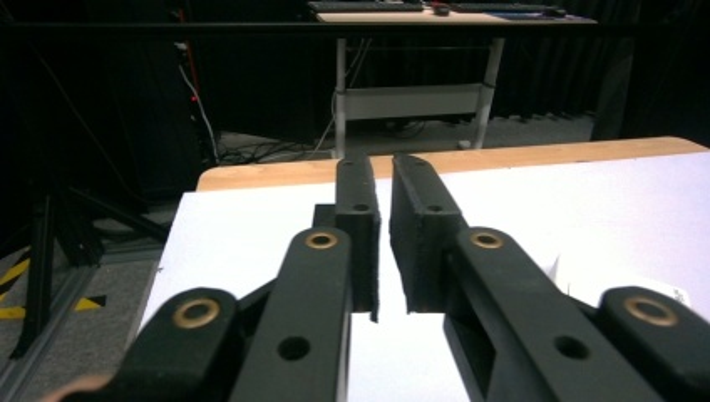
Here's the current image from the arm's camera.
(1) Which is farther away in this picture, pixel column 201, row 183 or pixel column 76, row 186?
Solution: pixel column 76, row 186
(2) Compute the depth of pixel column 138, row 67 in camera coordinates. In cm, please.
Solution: about 124.2 centimetres
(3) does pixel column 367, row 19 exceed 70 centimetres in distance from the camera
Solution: yes
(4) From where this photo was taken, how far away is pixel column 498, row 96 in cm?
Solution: about 256.8 centimetres
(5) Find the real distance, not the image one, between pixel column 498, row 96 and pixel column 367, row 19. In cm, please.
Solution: about 173.0 centimetres
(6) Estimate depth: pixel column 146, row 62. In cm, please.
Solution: about 125.1 centimetres
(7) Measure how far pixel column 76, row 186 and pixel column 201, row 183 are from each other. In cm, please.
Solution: about 100.8 centimetres
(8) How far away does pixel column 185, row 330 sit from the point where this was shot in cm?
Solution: about 5.3 centimetres
